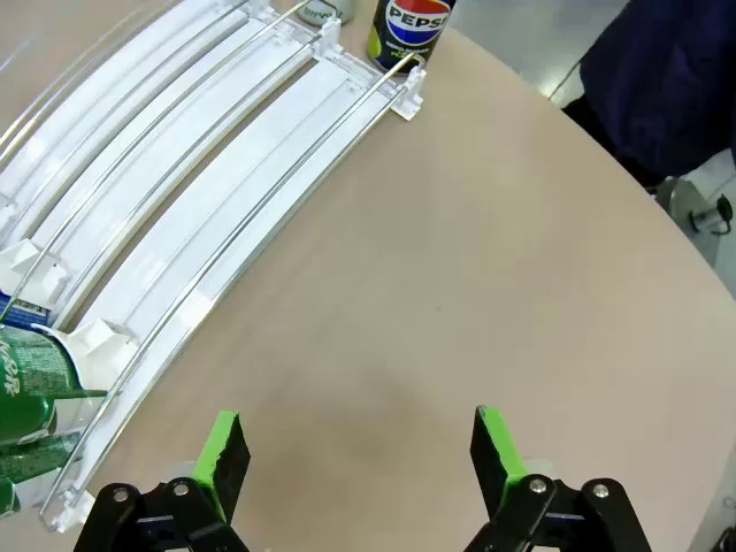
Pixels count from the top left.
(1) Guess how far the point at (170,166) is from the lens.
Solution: It's 24.2cm away.
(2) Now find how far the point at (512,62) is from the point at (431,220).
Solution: They're about 156.3cm apart.
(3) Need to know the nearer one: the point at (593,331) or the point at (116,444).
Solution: The point at (116,444) is nearer.
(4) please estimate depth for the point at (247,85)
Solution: The camera is 27.2cm from the point at (247,85).
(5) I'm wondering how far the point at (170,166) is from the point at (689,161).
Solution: Best guess: 73.6cm.
